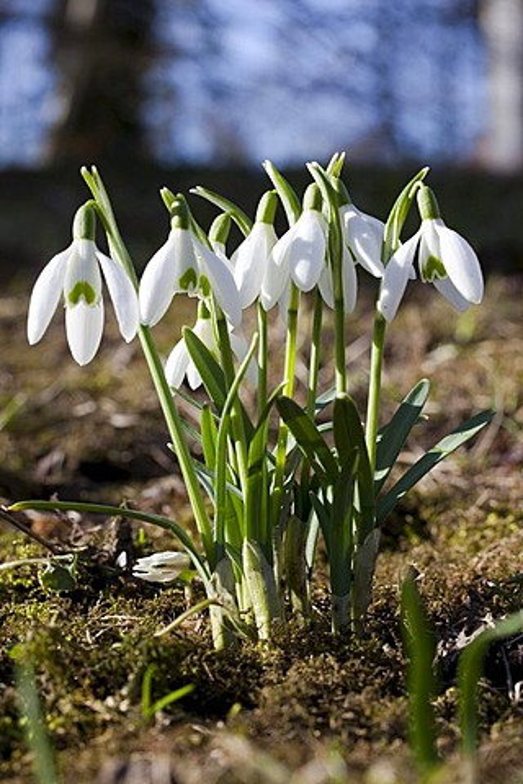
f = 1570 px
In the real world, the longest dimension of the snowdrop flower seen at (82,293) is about 3.8 cm.
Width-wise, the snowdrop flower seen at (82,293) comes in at 2.5 cm.
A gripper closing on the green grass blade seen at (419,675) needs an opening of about 0.5 cm.
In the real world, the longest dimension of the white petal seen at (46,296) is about 2.5 cm.
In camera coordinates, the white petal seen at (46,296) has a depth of 37.9 cm.
